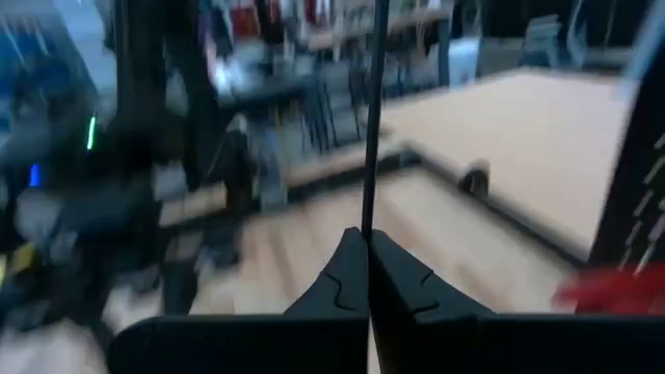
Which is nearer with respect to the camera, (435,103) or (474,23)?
(435,103)

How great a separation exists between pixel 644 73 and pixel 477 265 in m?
0.286

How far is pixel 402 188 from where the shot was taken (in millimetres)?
640

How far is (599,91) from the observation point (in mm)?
960

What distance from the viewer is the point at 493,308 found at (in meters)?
0.379

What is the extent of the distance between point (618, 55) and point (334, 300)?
12.085ft

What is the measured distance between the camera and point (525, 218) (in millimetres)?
506

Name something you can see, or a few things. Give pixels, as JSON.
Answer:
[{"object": "thin dark screwdriver shaft", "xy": [371, 115]}]

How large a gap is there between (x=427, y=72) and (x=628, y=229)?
303.4 centimetres

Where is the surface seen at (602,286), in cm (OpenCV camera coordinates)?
(17.0, 6.3, 21.3)

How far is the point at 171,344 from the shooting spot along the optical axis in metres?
0.034

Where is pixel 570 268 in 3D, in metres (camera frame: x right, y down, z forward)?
(0.289, 0.100, 0.411)

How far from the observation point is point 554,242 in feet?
1.480

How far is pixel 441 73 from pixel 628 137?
3081 millimetres

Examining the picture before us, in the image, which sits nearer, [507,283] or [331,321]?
[331,321]

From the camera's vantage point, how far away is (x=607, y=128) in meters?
0.743

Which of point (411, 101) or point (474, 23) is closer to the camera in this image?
point (411, 101)

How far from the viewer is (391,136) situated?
88.6cm
